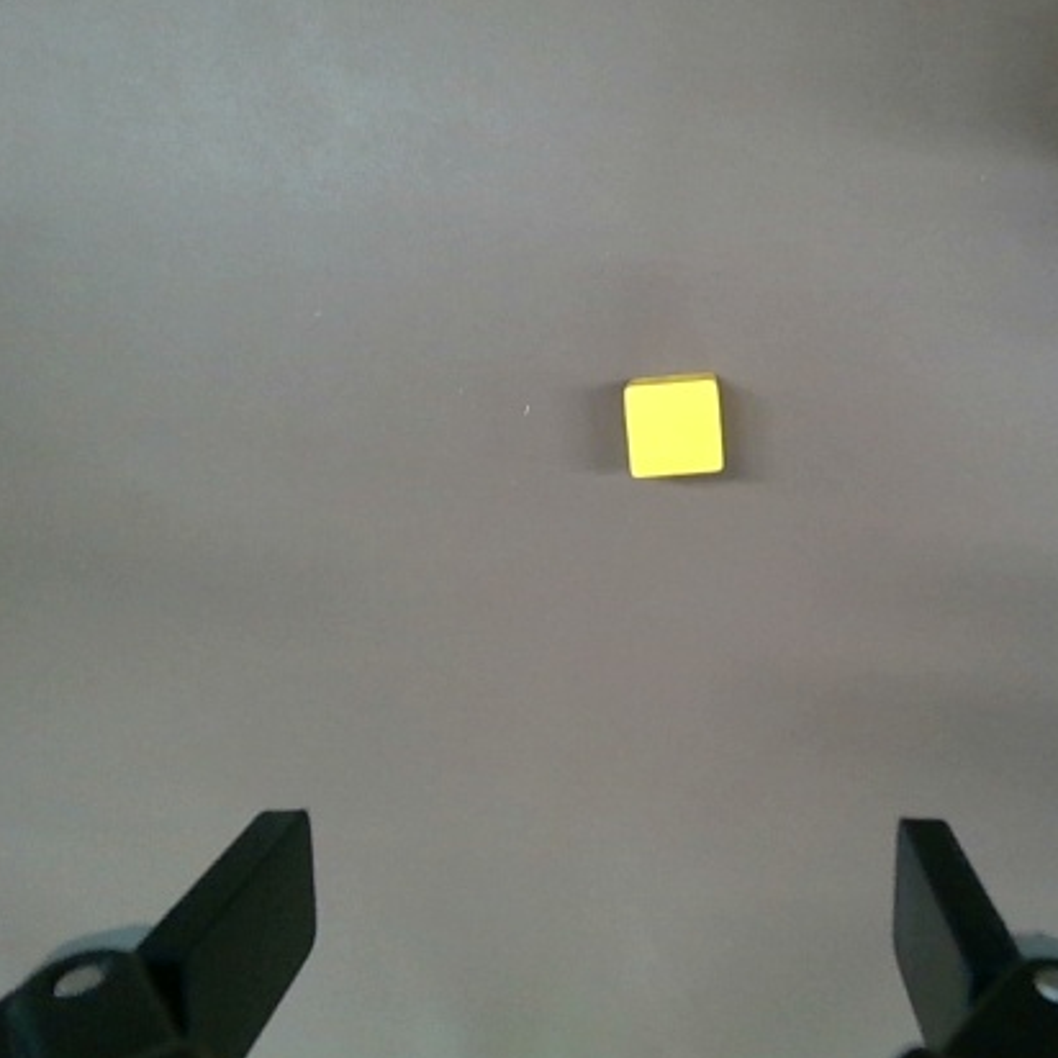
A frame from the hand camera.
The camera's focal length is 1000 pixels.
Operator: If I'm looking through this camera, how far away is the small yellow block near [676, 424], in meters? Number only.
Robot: 0.549
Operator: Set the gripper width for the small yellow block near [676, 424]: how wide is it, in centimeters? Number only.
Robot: 5.1
